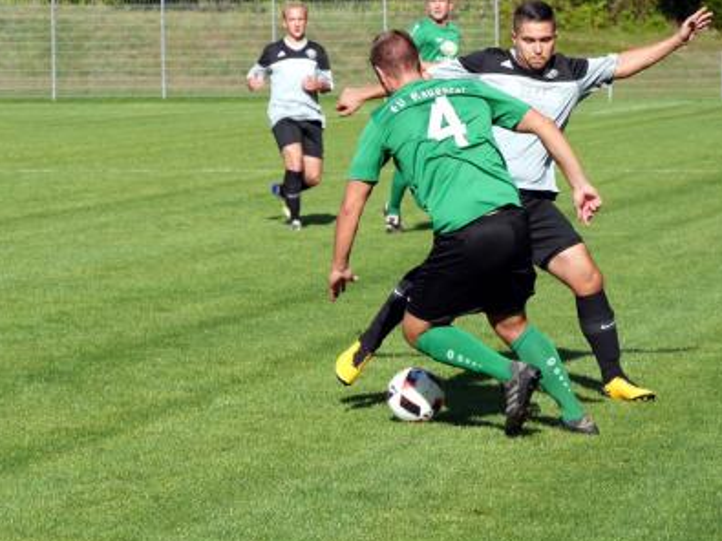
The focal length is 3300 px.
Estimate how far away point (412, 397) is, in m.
14.07
